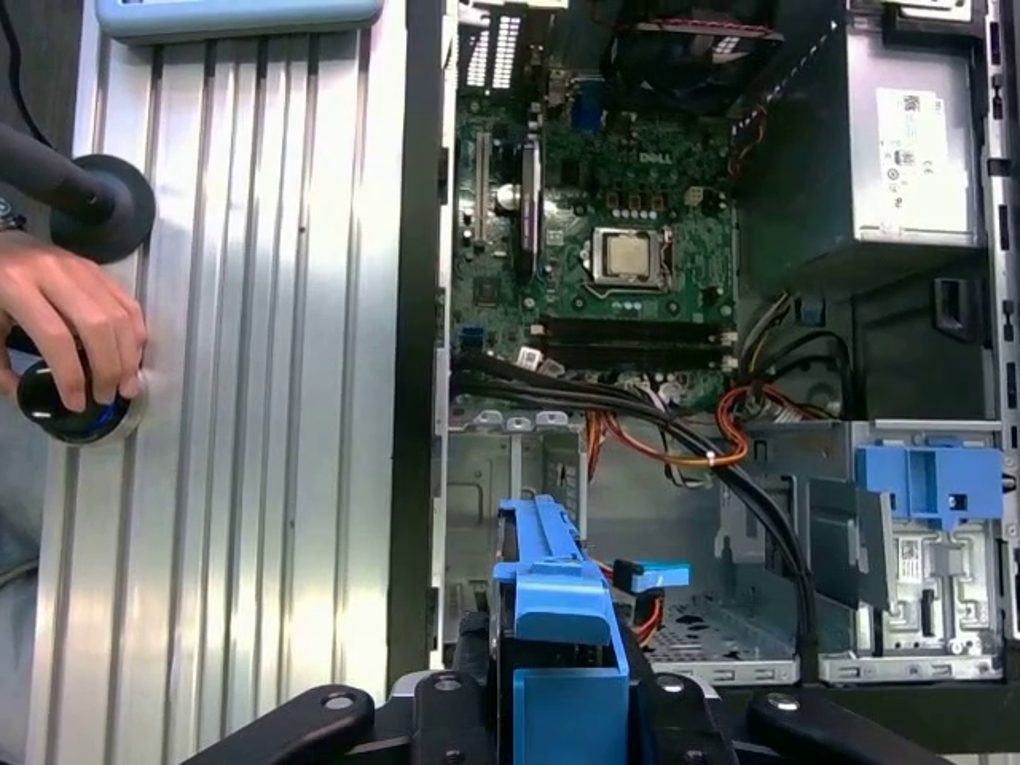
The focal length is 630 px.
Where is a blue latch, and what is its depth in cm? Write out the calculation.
Location: (941, 482)
Endpoints: (929, 442), (929, 521)
Size in pixels = 521 - 442 = 79 px
Physical size ≈ 4.3 cm
Depth = focal length · physical size / size in pixels = 630 · 4.3 / 79 = 34.3 cm
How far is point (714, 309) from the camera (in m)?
0.501
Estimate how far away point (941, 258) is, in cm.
38.9
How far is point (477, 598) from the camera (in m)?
0.425
